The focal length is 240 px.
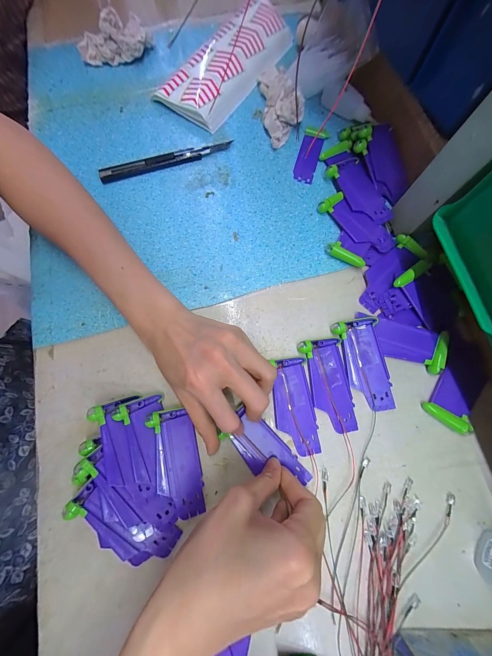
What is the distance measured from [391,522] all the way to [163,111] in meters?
0.518

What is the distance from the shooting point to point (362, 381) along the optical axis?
23.8 centimetres

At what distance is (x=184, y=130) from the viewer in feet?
1.018

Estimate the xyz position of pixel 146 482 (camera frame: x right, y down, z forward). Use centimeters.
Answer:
(-8.4, 13.1, 20.5)

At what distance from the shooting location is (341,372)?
0.241 metres

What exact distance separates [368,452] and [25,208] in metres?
0.385

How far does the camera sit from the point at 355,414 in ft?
0.761

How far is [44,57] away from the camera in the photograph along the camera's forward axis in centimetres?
33.0

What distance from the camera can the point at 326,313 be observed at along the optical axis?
25.8 centimetres

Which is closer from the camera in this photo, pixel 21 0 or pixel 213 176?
pixel 213 176

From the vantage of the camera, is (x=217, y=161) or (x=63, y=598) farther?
(x=217, y=161)

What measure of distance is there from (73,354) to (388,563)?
34.0cm

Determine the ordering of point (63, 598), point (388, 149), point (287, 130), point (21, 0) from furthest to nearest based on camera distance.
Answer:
point (21, 0)
point (287, 130)
point (388, 149)
point (63, 598)

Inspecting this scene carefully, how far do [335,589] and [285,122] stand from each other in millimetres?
477

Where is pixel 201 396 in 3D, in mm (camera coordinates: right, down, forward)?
(-33, 51, 178)

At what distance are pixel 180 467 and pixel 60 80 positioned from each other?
508 mm

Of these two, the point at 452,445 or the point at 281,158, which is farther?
the point at 281,158

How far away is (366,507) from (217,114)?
1.506 feet

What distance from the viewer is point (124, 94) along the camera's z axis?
0.320 metres

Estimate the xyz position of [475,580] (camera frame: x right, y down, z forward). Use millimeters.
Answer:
(191, 211, 201)

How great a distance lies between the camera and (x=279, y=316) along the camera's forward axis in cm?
25.7

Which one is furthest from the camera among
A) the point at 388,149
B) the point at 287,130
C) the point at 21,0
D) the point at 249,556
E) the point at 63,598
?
the point at 21,0

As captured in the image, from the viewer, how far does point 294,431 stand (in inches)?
8.89
